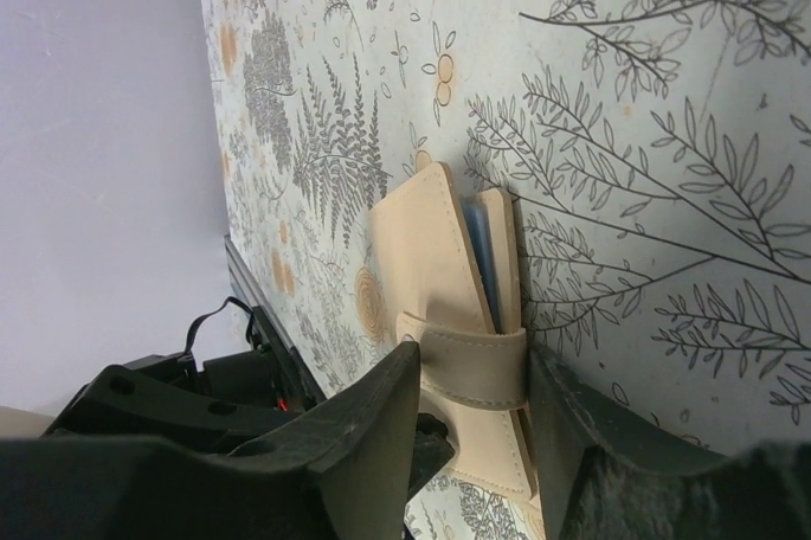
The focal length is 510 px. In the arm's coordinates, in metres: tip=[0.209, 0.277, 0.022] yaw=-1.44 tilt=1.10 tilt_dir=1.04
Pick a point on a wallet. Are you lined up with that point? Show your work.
Wallet: at (438, 310)
Going straight down, the gripper lands at: (473, 352)
Error right in the picture ≈ -0.021 m
Error up in the picture ≈ 0.007 m
Picture right, in the arm's axes = (cos(yaw), sin(yaw)) = (cos(-1.44), sin(-1.44)) = (0.130, -0.991)
Picture up, in the arm's axes = (-sin(yaw), cos(yaw)) = (0.991, 0.130)
Move = error right · picture right + error up · picture up = -0.021 · (0.130, -0.991) + 0.007 · (0.991, 0.130) = (0.004, 0.022) m
Target = tip + move = (0.209, 0.277) + (0.004, 0.022) = (0.213, 0.299) m
Length of the move = √(0.004² + 0.022²) = 0.022 m
Lined up (within 0.02 m)? 0.022 ≥ 0.02, so no
